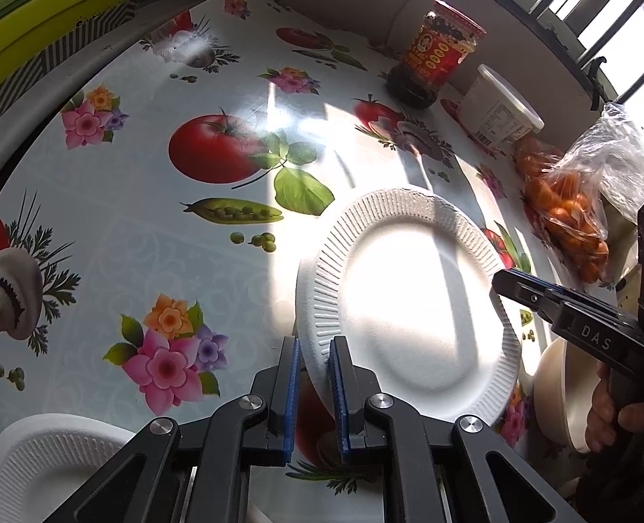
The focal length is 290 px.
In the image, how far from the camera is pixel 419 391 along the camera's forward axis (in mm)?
149

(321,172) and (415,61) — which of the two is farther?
(415,61)

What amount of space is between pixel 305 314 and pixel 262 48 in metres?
0.298

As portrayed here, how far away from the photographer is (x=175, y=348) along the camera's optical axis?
122mm

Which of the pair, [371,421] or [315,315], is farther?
[315,315]

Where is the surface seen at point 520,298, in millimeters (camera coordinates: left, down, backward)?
(-140, 24, -169)

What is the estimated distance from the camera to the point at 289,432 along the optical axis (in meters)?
0.070

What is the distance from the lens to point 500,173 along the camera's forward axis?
323 mm

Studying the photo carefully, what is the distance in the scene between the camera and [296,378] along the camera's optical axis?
94mm

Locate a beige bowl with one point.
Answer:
(555, 389)

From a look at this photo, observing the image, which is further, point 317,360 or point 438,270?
point 438,270

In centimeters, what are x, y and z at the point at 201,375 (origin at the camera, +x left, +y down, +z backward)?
(5.7, 5.3, -12.1)

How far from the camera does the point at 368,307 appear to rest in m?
0.156

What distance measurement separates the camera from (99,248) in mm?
124

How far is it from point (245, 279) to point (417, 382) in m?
0.112

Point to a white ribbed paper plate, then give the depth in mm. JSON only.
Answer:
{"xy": [404, 304], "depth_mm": 167}

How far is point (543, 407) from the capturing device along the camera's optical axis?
162 millimetres

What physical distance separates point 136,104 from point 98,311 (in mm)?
160

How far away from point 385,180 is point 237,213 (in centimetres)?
11.8
